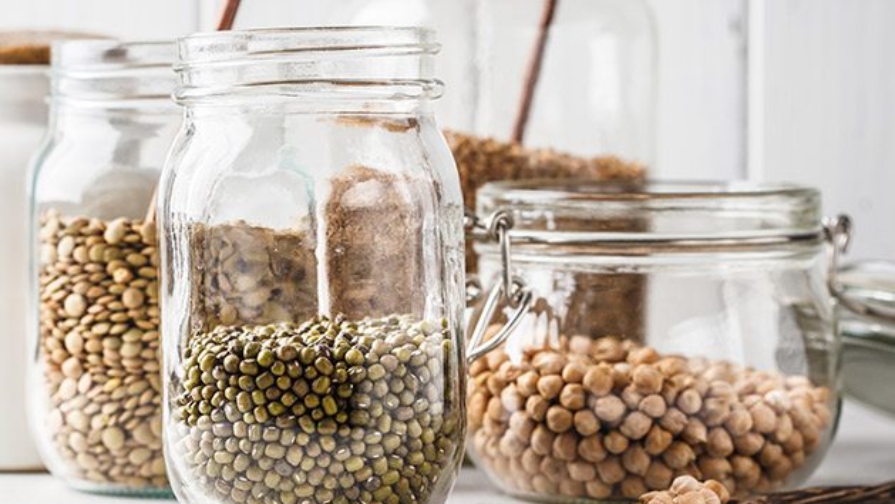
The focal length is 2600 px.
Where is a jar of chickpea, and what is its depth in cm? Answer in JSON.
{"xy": [660, 368], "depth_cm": 75.2}
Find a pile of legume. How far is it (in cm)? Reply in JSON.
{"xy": [638, 420], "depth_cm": 74.6}
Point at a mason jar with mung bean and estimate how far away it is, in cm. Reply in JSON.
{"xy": [312, 284], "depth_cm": 71.3}
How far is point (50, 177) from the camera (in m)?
0.793
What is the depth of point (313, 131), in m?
0.716
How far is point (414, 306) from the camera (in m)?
0.714
